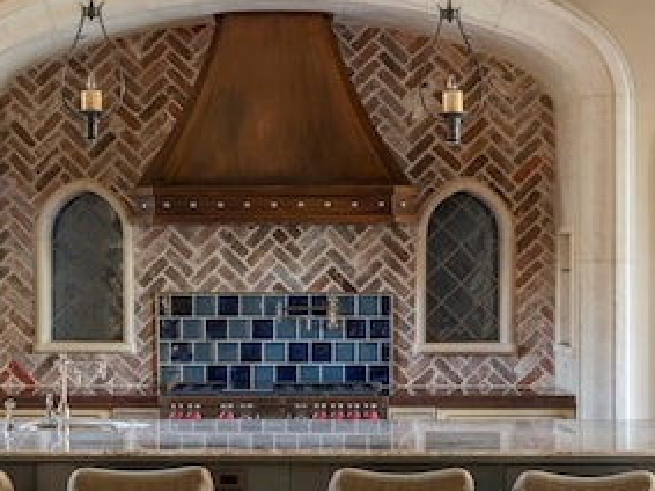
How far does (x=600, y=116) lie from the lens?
25.7 ft

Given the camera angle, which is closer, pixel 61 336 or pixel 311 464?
pixel 311 464

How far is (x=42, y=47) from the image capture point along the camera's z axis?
8.10 m

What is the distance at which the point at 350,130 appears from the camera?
27.2 feet

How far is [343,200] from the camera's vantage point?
8126mm

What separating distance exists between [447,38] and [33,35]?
2350mm

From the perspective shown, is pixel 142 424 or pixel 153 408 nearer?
pixel 142 424

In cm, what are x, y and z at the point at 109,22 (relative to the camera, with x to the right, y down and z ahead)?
(-117, -120, 798)

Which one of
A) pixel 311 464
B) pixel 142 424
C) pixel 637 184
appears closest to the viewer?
pixel 311 464

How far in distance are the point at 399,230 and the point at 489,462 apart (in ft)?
12.5

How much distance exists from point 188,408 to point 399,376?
124 cm

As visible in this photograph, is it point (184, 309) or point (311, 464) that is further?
point (184, 309)

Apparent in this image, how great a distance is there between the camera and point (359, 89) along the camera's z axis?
28.5ft

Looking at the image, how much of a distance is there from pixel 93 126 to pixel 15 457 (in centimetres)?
217

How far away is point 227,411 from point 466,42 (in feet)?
8.06

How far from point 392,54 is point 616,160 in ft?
5.33

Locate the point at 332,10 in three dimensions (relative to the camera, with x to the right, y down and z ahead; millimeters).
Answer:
(24, -1285, 8173)

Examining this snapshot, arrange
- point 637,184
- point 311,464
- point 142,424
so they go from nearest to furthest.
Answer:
point 311,464
point 142,424
point 637,184

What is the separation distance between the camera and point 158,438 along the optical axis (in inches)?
211

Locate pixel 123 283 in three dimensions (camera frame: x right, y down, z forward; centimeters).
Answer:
(-119, 22, 868)

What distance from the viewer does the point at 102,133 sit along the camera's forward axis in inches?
339

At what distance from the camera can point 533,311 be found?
870 centimetres

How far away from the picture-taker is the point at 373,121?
8.70 metres
